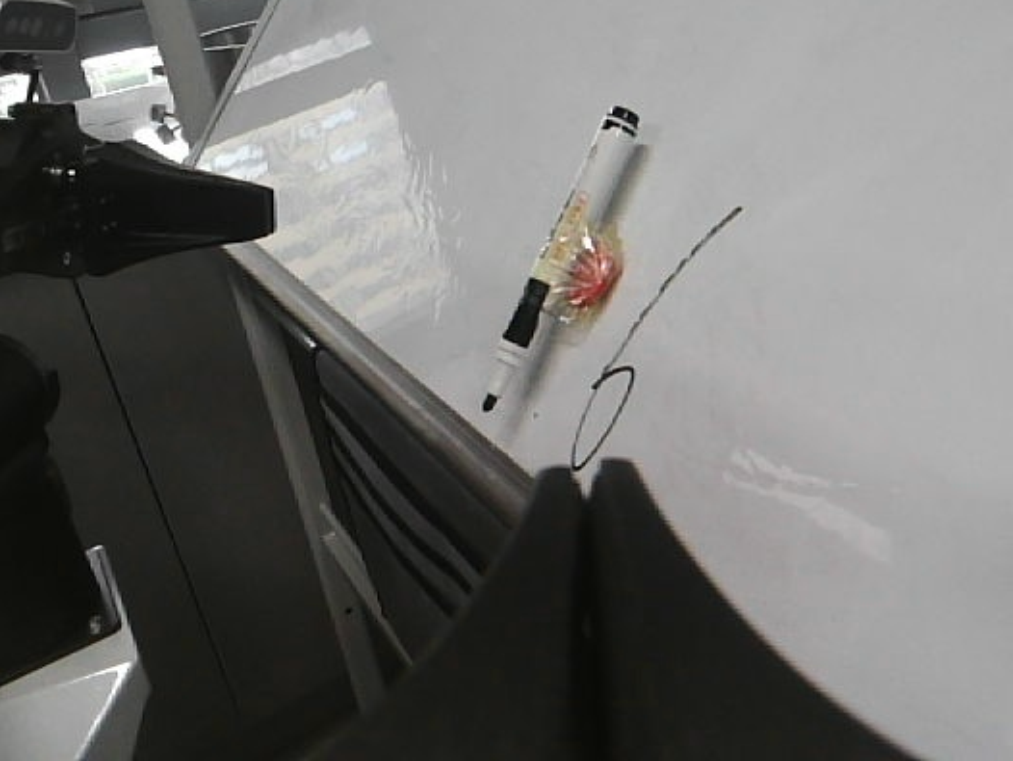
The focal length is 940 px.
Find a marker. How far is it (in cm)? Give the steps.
Pixel: (605, 164)
Edges: (486, 411), (631, 111)
Apparent size = sqrt((631 - 486)**2 + (411 - 111)**2) = 333 px
True size ~ 14.5 cm
Distance = focal length * true size / apparent size = 940 * 14.5 / 333 = 40.9 cm
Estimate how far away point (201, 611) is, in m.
1.19
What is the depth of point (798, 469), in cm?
30.1
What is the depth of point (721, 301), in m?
0.35
